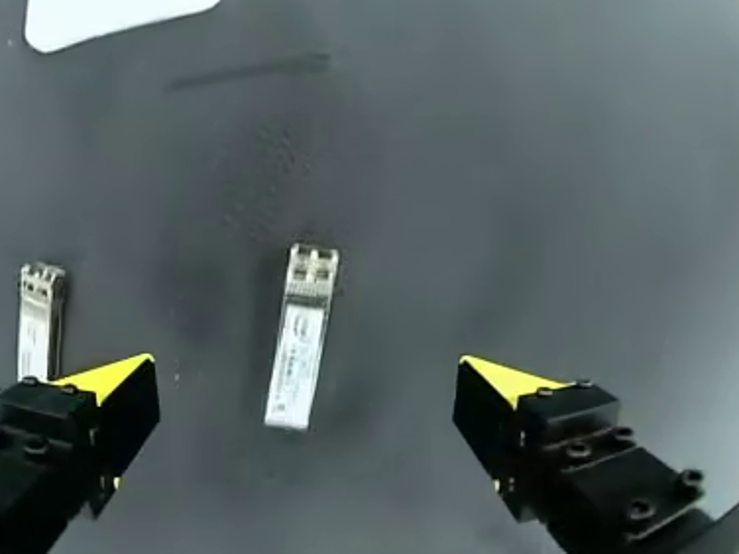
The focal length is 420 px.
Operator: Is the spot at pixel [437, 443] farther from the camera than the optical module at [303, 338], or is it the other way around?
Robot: The spot at pixel [437, 443].
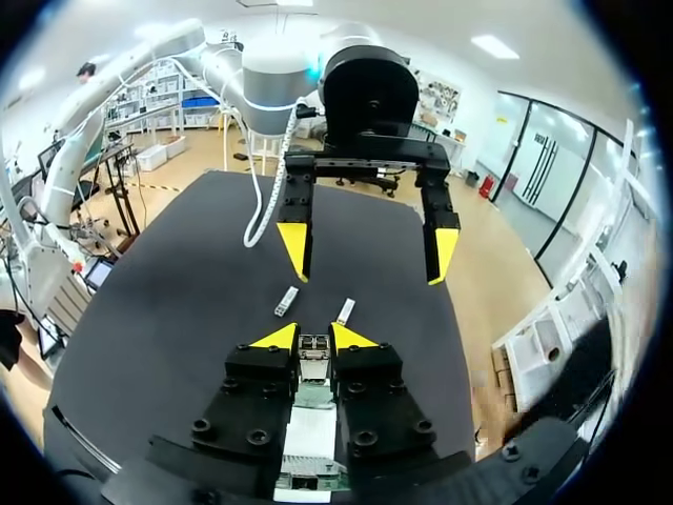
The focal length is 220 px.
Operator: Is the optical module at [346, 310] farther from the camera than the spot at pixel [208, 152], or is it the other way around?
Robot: The spot at pixel [208, 152].
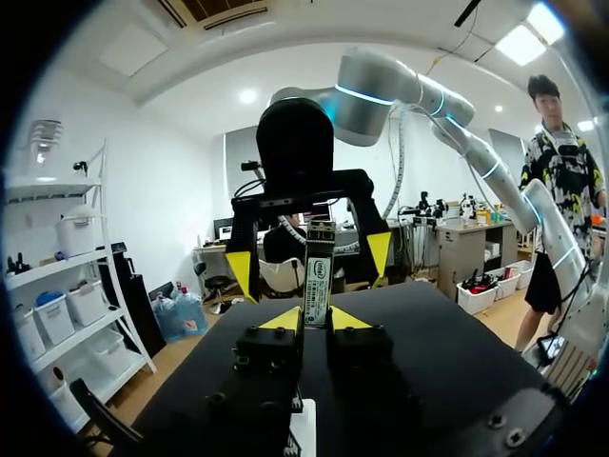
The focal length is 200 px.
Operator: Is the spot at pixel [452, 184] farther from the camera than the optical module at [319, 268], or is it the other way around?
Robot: The spot at pixel [452, 184].
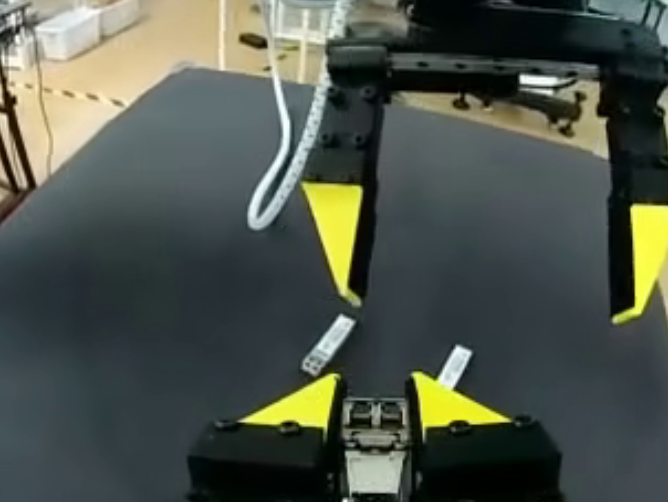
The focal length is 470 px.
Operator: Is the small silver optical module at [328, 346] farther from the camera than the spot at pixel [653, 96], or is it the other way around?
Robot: The small silver optical module at [328, 346].
